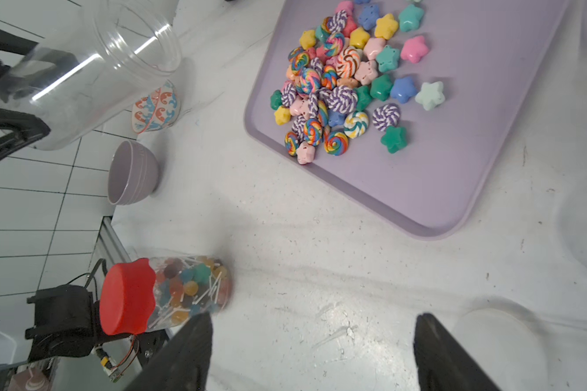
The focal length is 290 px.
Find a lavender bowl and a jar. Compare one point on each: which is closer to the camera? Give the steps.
Lavender bowl: at (134, 168), depth ≈ 51.8 cm
Jar: at (99, 64), depth ≈ 17.0 cm
Compare the depths: 17.0 < 51.8
Answer: jar
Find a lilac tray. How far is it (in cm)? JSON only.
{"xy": [494, 3], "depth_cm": 24.2}
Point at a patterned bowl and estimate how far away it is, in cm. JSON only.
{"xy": [163, 108], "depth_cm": 53.5}
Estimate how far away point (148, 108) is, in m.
0.589
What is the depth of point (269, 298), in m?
0.341
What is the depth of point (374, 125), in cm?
29.0
